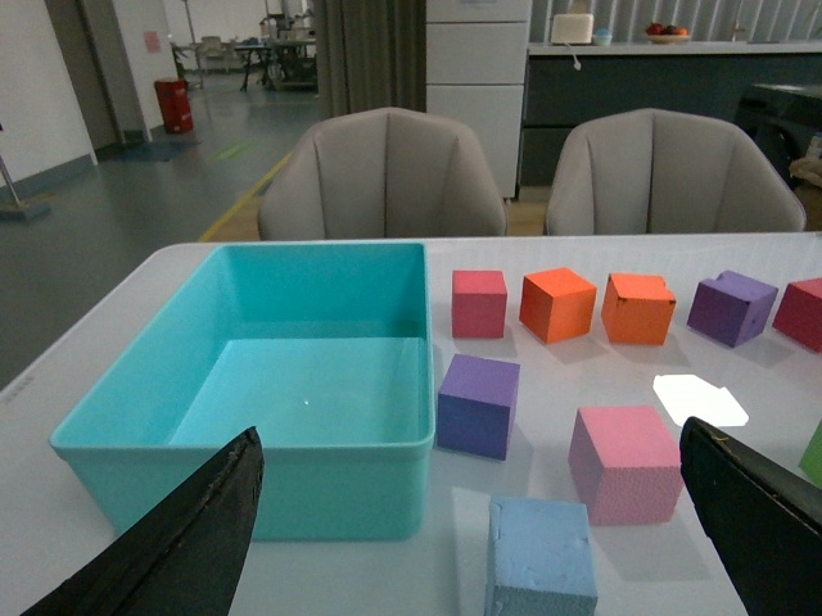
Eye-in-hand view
### Should a stitched panorama frame go on the left or right edge to reveal more space on the blue block @ (x=541, y=561)'s side of the gripper?
Right.

### If this photo were placed immediately to the left of another photo, would the pink block @ (x=623, y=456) be closer to the join than to this photo's outer edge?
Yes.

### If only the left half of the picture were kept, would the pink block @ (x=623, y=456) be cropped out?
Yes.

